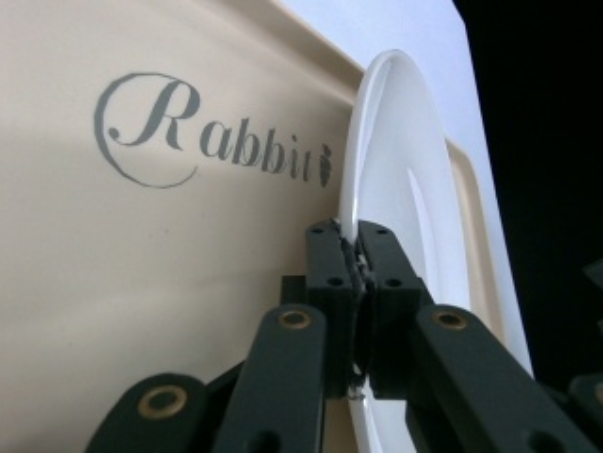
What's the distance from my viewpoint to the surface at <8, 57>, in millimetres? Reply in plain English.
Around 79 mm.
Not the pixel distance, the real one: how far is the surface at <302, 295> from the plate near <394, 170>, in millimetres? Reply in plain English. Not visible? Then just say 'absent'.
144 mm
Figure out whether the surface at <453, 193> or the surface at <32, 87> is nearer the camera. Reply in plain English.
The surface at <32, 87> is nearer the lens.
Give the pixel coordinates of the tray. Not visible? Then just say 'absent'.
<55, 248>
